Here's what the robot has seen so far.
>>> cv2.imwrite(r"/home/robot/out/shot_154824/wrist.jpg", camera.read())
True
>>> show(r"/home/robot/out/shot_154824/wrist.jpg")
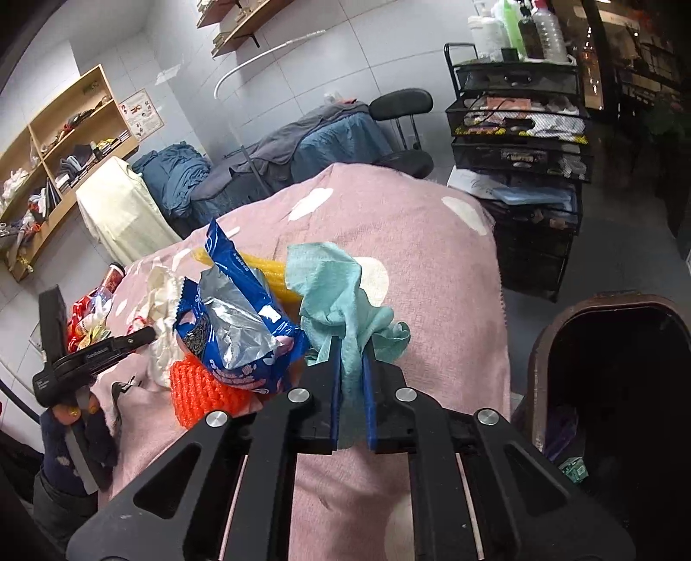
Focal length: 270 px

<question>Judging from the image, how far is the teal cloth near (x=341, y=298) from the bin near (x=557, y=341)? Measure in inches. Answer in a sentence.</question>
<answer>Taking depth into account, the teal cloth near (x=341, y=298) and the bin near (x=557, y=341) are 7.4 in apart.</answer>
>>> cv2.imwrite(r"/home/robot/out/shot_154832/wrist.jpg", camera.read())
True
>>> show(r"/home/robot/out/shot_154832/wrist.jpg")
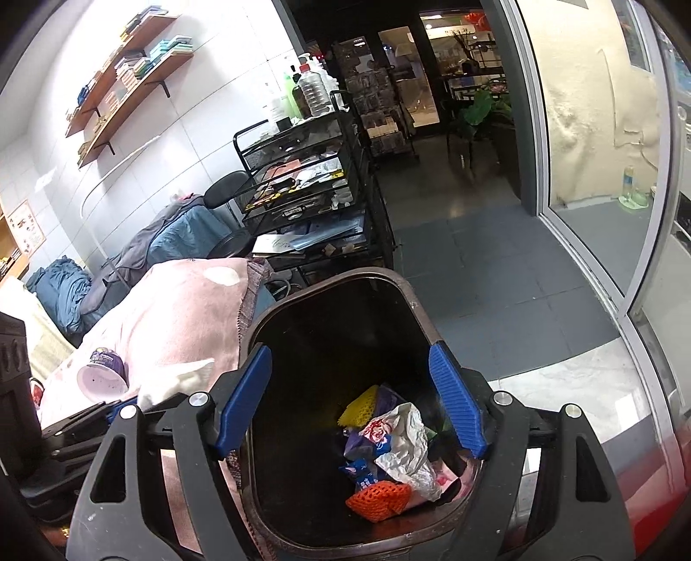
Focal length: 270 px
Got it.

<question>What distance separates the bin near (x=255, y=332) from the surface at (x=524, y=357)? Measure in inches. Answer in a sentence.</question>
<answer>From the bin near (x=255, y=332) to the surface at (x=524, y=357) it is 34.3 in.</answer>
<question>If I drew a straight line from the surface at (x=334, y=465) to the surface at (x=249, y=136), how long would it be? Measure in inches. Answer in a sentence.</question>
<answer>The real-world distance between the surface at (x=334, y=465) and the surface at (x=249, y=136) is approximately 54.2 in.</answer>
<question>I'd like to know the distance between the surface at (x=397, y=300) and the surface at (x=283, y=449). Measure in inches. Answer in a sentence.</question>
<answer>From the surface at (x=397, y=300) to the surface at (x=283, y=449) it is 8.8 in.</answer>
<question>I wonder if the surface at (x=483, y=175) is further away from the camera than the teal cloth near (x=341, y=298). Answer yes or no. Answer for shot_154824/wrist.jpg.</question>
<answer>Yes</answer>
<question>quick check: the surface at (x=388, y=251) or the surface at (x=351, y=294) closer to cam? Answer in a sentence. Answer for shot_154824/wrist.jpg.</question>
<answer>For the surface at (x=388, y=251) versus the surface at (x=351, y=294), closer to the camera is the surface at (x=351, y=294).</answer>
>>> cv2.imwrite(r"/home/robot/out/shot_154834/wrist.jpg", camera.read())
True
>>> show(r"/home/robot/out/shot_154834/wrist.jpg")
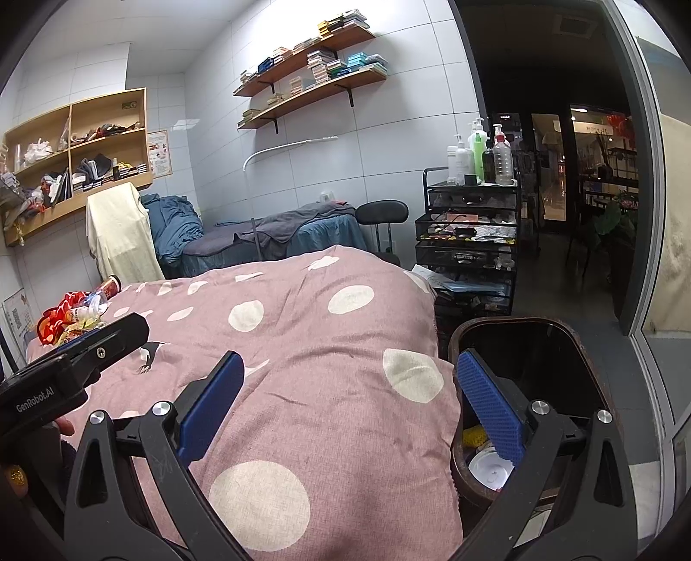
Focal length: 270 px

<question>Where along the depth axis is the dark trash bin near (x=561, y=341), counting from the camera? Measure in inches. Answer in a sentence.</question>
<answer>The distance between the lens and the dark trash bin near (x=561, y=341) is 12.3 in.</answer>
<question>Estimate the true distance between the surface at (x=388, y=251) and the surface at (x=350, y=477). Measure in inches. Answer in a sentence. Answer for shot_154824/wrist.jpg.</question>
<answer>The distance from the surface at (x=388, y=251) to the surface at (x=350, y=477) is 6.5 in.</answer>
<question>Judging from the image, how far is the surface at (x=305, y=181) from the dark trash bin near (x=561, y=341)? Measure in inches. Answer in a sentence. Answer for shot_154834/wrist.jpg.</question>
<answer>From the surface at (x=305, y=181) to the dark trash bin near (x=561, y=341) it is 70.6 in.</answer>
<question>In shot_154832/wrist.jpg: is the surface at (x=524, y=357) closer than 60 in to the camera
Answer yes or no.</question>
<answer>Yes</answer>
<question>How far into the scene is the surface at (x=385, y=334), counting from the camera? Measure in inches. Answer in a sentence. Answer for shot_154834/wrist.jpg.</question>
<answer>The distance between the lens and the surface at (x=385, y=334) is 11.8 in.</answer>
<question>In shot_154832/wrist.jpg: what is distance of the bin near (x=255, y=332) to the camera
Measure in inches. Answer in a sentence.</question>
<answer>The bin near (x=255, y=332) sits 12.3 in from the camera.</answer>
